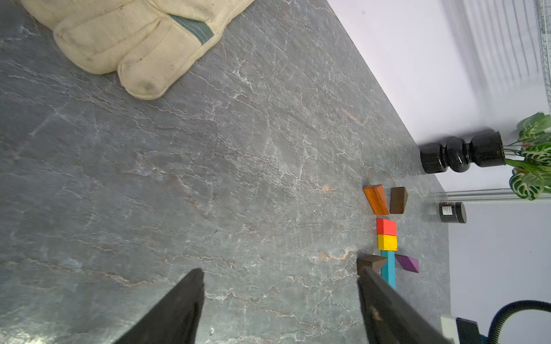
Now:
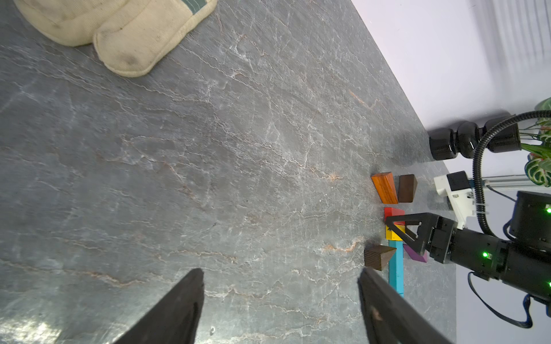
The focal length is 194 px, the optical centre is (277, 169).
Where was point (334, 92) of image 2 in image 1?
[327, 110]
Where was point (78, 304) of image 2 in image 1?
[93, 301]
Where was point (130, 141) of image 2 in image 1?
[144, 155]
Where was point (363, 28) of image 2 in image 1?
[355, 51]
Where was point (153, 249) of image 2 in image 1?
[161, 252]
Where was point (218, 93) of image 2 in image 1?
[221, 112]
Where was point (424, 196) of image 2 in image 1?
[416, 208]
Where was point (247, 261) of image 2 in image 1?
[245, 266]
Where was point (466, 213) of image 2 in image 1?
moved
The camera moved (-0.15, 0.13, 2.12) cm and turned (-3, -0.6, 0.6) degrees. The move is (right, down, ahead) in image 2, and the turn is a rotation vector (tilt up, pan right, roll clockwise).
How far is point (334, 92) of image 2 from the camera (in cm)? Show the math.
Match in image 1: (327, 110)
Lens distortion: small
With the camera's turn undone = (327, 110) rotated by (3, 0.6, -0.6) degrees = (329, 98)
Parallax in y = 98 - 92 = 6 px, too small to triangulate
Estimated depth ≈ 33.6 cm
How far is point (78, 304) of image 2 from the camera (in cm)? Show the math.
Match in image 1: (93, 301)
Lens distortion: small, but non-square pixels can throw off triangulation
Estimated depth ≈ 13.1 cm
